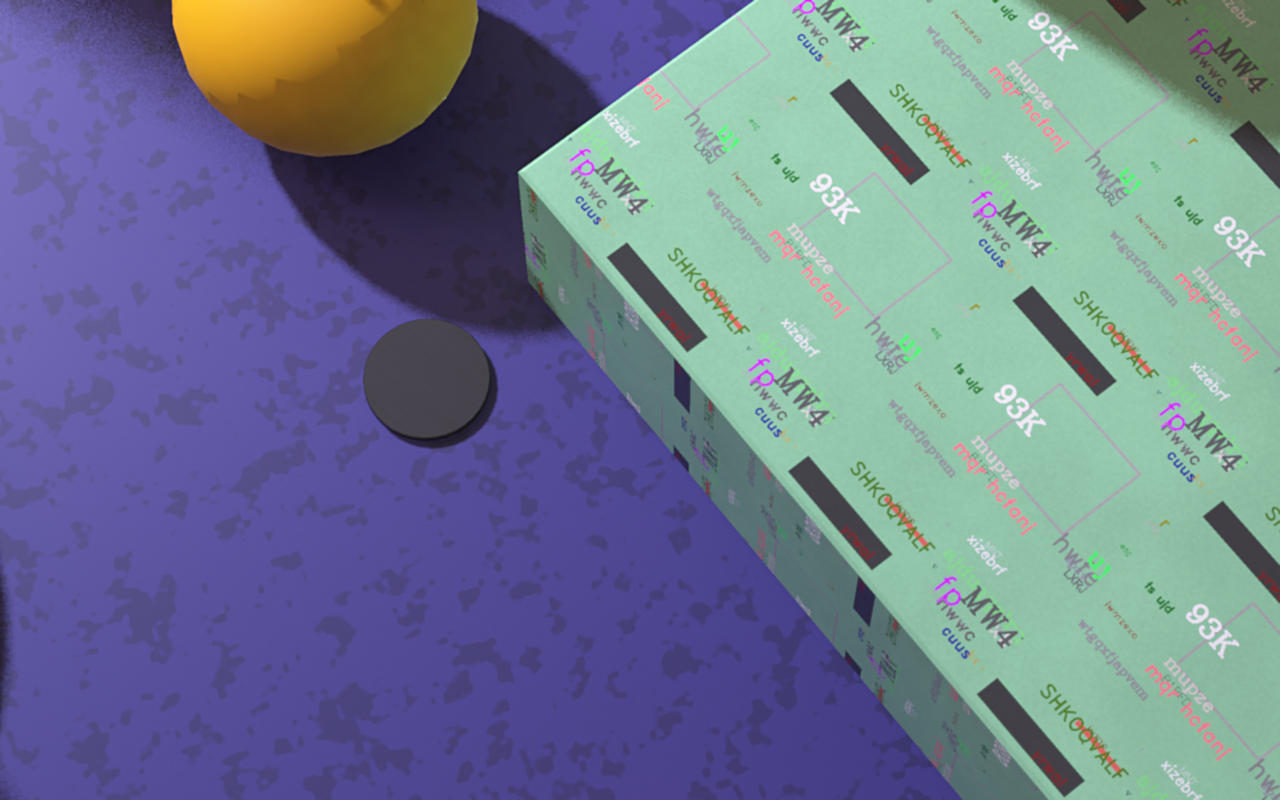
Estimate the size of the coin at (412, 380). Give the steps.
Real span ≈ 2.5 cm
Endpoints: (363, 380), (489, 380)
Span in the image = 489 - 363 = 126 px
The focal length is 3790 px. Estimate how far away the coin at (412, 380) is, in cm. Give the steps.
Depth = focal length × real span / span in the image = 3790 × 2.5 / 126 = 75.2 cm
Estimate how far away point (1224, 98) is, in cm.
70.6
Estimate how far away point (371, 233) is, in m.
0.761
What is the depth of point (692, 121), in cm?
70.5
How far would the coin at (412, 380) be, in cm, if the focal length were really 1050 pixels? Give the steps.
Depth = focal length × real span / span in the image = 1050 × 2.5 / 126 = 20.8 cm
